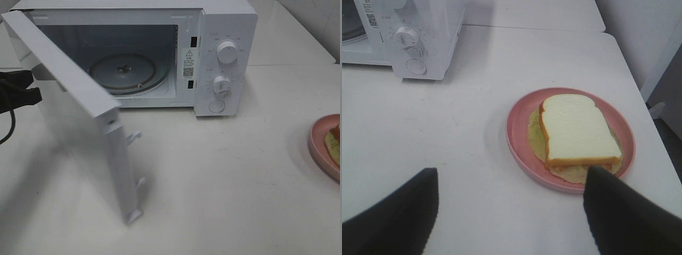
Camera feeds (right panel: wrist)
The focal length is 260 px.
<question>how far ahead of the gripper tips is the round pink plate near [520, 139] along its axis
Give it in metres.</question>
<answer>0.299 metres</answer>
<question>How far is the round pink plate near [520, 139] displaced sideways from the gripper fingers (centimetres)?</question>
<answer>right by 2.0 centimetres</answer>
